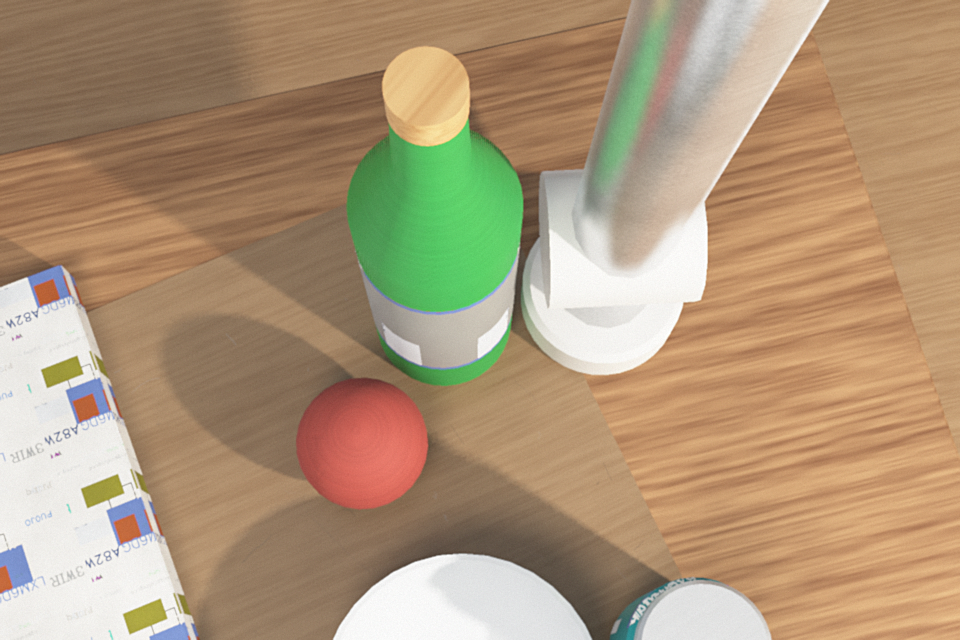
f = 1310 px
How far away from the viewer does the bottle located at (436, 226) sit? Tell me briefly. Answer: It's 20.5 inches away.
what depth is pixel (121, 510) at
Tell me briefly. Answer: I'd say 27.0 inches.
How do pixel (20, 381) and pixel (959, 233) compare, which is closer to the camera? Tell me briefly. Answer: Pixel (20, 381).
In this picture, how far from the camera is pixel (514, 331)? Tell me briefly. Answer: 29.1 inches, roughly.
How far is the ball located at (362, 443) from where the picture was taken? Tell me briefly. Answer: That's 25.7 inches.
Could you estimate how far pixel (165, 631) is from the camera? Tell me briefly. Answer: The camera is 26.4 inches from pixel (165, 631).
